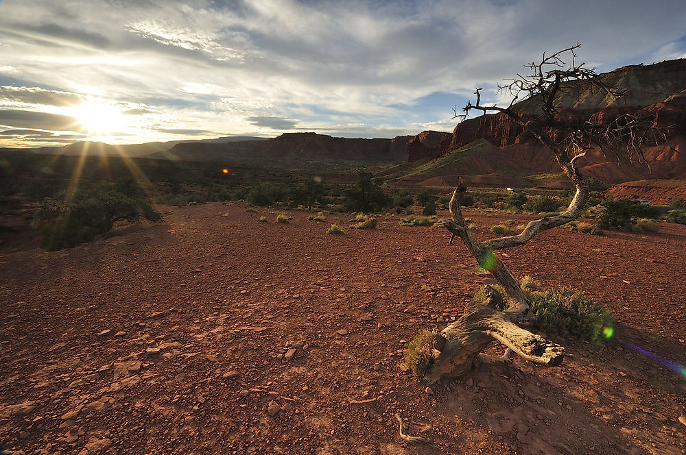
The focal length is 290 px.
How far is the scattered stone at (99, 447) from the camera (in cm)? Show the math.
Edges: (85, 449), (111, 440)
Physical size ≈ 27.7 cm
Apparent size = sqrt((111 - 85)^2 + (449 - 440)^2) = 28 px
Distance = focal length * physical size / apparent size = 290 * 27.7 / 28 = 286.9 cm
